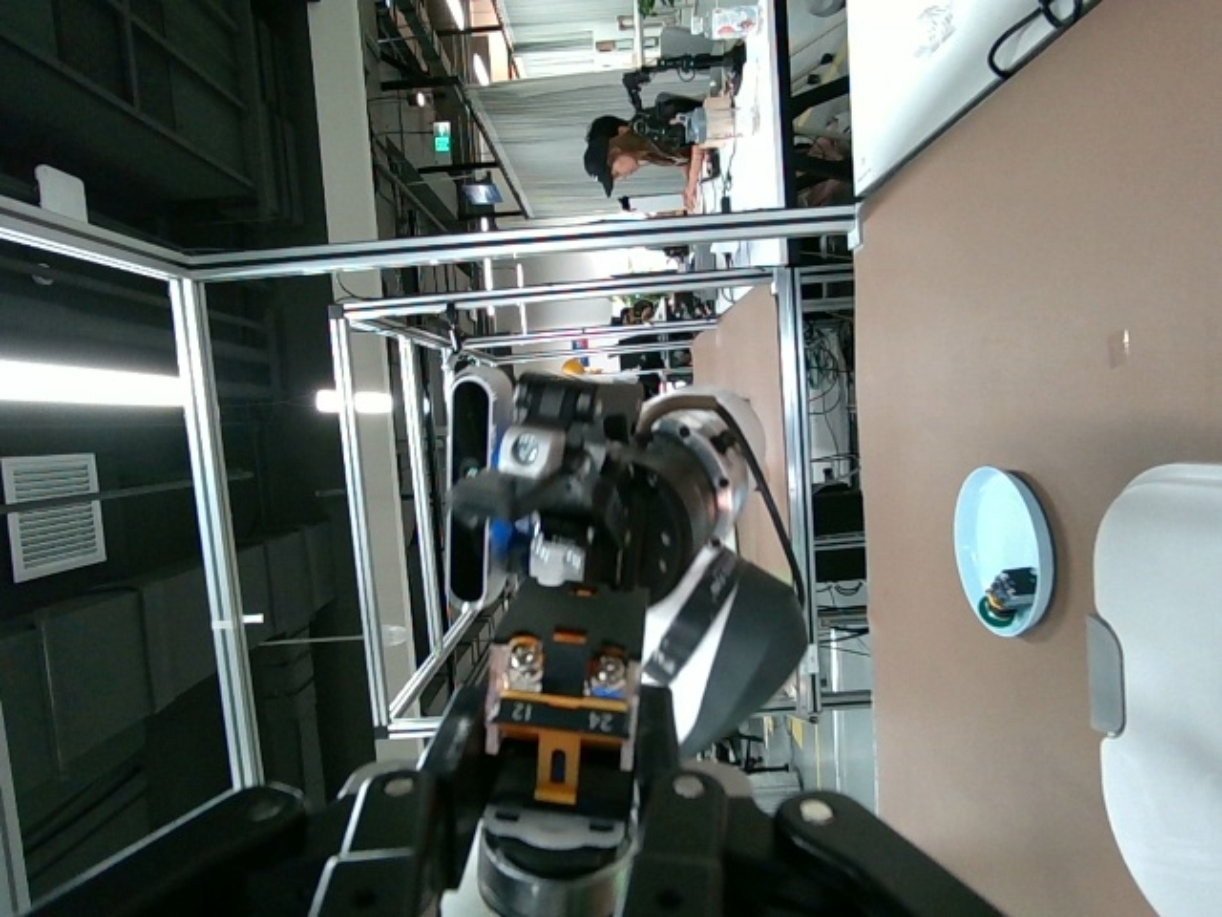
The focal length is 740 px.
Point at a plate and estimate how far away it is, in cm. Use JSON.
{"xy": [1003, 535], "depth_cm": 79.3}
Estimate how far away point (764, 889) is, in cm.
10.5
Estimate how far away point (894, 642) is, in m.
1.190
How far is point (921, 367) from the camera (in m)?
1.012
